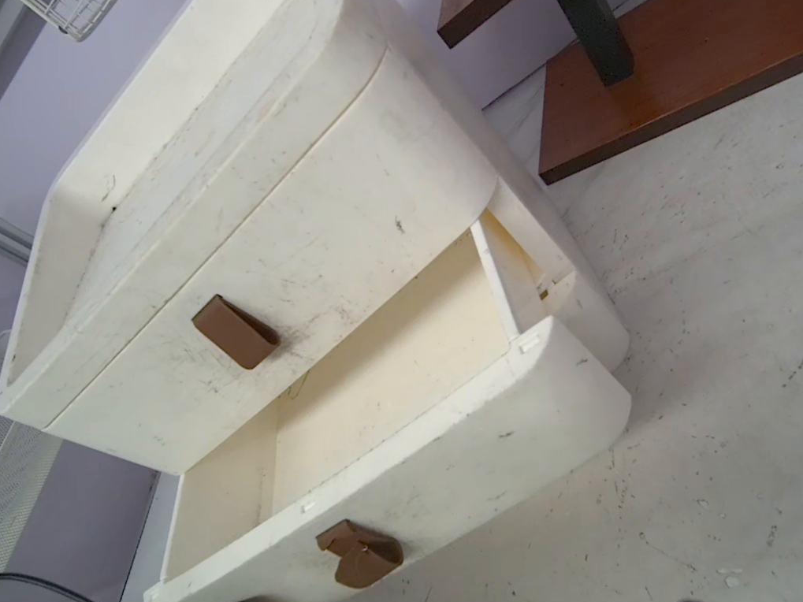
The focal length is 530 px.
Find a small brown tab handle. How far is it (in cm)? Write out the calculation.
Position in the image: (366, 551)
Edge pixels: (342, 521), (378, 579)
Span in the image = √((378 − 342)² + (579 − 521)²) = 68 px
Real span ≈ 3.5 cm
Distance from the camera = focal length × real span / span in the image = 530 × 3.5 / 68 = 27.3 cm
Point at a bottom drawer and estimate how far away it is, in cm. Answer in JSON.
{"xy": [444, 413], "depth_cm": 22.4}
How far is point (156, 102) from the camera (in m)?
0.355
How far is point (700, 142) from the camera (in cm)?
38.8
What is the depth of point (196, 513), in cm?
33.4
